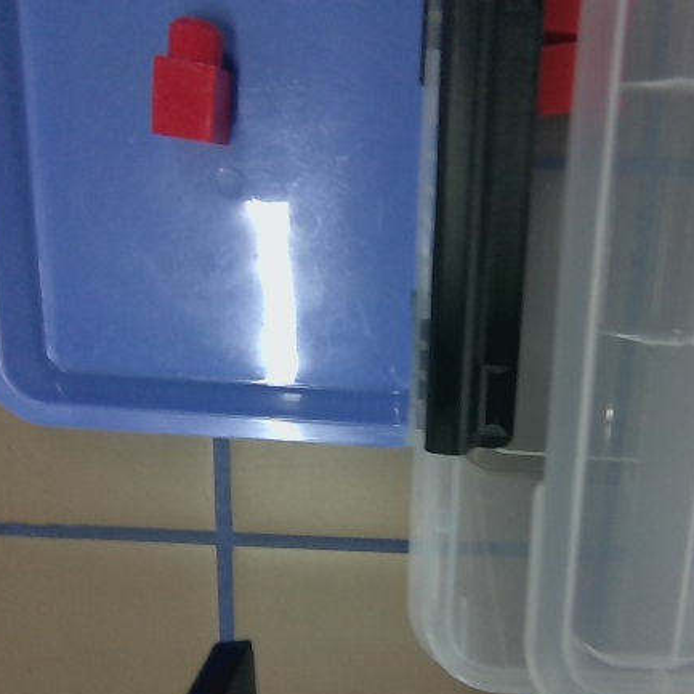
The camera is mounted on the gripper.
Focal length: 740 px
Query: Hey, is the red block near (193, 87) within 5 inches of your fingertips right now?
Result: No.
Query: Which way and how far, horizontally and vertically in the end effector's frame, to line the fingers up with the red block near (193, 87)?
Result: Left: 4.9 inches; up: 7.1 inches.
